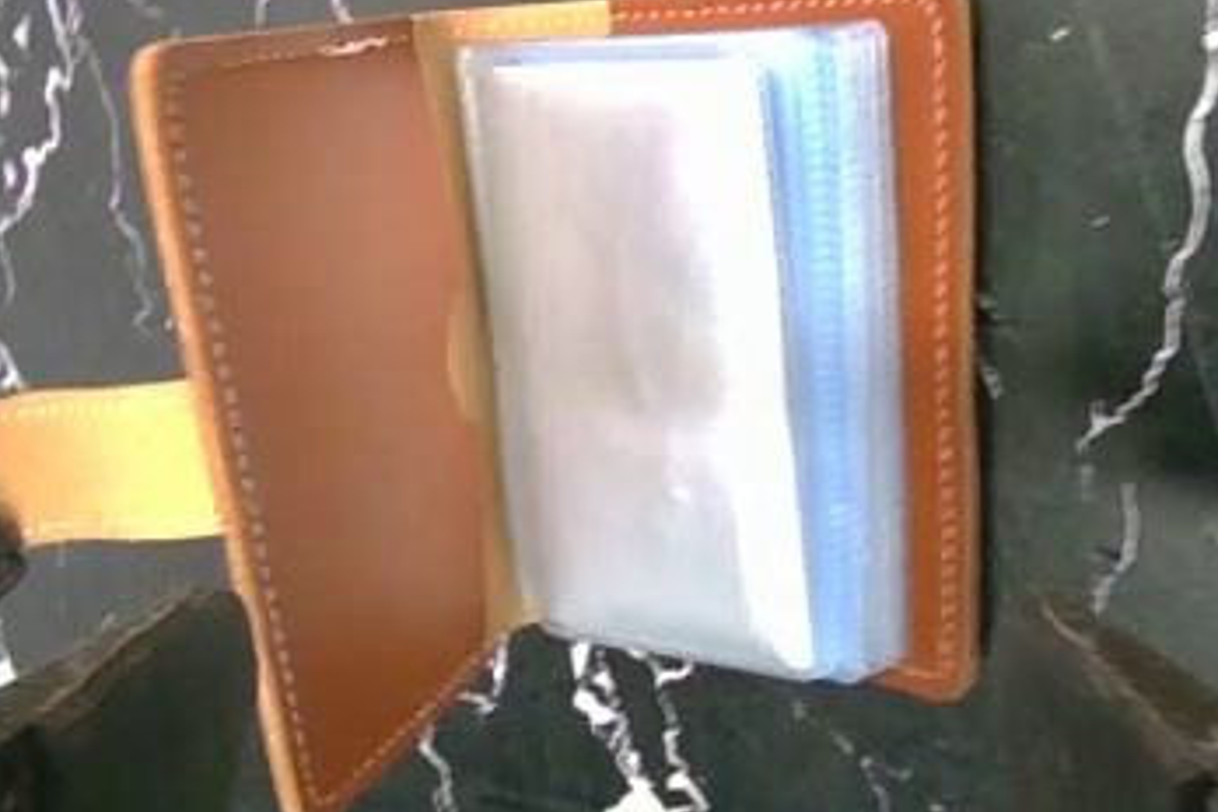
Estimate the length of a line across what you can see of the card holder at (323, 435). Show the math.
True span ≈ 10.0 cm
Edges: (363, 22), (423, 730)
Span in pixels = √((423 - 363)² + (730 - 22)²) = 711 px
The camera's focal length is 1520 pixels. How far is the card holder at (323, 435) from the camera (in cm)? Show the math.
Distance = focal length · true span / span in pixels = 1520 · 10.0 / 711 = 21.4 cm
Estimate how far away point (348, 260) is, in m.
0.197
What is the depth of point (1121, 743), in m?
0.100
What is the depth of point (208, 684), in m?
0.130
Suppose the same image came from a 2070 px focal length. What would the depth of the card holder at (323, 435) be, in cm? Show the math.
Distance = focal length · true span / span in pixels = 2070 · 10.0 / 711 = 29.1 cm
